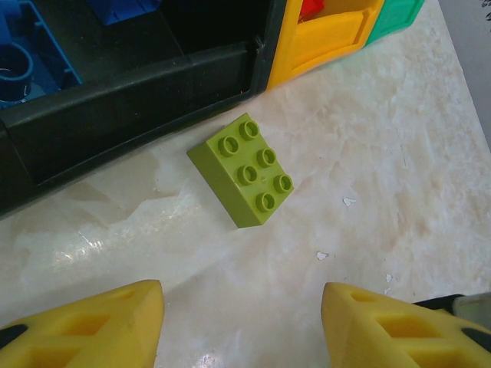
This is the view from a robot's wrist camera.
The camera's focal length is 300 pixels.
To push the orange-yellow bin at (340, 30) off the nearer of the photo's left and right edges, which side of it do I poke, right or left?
Left.
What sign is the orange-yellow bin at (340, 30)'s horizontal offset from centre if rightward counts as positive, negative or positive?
Positive.
